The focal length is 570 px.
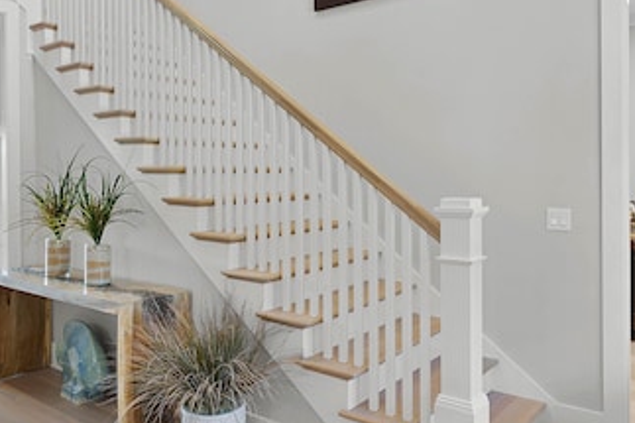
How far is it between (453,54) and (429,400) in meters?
1.85

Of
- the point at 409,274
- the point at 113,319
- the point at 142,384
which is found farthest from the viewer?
the point at 113,319

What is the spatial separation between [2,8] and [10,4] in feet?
0.23

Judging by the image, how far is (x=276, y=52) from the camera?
3.84m

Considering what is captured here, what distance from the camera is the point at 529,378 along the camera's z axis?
301 cm

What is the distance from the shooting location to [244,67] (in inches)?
103

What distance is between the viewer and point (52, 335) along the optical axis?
3.87m

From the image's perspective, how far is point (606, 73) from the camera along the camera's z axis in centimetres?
270

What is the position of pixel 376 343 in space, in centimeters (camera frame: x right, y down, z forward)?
(23, 53, 235)

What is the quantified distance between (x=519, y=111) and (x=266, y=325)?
1671mm

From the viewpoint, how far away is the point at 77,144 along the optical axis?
3623 mm

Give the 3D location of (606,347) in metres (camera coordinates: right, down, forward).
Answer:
(1.34, 0.63, 2.78)

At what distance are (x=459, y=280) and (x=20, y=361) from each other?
303 centimetres

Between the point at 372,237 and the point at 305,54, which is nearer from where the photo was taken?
the point at 372,237

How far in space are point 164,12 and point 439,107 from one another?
1.62 metres

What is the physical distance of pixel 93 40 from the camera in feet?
11.4

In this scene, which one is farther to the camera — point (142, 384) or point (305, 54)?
point (305, 54)

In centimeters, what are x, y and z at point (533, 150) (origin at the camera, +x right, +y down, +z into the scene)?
(108, -31, 292)

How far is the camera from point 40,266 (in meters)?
3.78

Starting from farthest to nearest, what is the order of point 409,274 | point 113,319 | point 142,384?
point 113,319 > point 142,384 > point 409,274

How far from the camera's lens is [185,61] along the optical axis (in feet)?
9.73

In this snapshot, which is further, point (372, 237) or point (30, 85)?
point (30, 85)

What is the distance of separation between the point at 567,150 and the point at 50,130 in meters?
3.25
